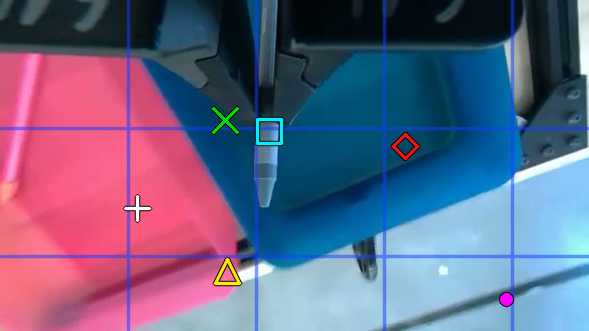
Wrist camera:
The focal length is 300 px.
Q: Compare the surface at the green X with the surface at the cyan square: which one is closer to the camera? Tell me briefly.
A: The surface at the cyan square, I think.
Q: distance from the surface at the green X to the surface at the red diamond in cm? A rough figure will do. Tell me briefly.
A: The distance is about 15 centimetres.
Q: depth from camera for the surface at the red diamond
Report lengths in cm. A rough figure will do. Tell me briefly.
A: It's roughly 25 centimetres from the lens.
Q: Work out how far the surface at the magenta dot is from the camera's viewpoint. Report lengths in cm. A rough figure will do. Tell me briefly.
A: Somewhere near 150 centimetres.
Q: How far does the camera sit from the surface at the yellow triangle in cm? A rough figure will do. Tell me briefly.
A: Approximately 24 centimetres.
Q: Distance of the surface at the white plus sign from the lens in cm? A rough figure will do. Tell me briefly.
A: Approximately 27 centimetres.
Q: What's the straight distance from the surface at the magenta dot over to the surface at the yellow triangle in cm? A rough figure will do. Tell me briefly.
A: It comes to 180 centimetres.
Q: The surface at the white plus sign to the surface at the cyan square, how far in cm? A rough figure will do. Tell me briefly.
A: I get 22 centimetres.
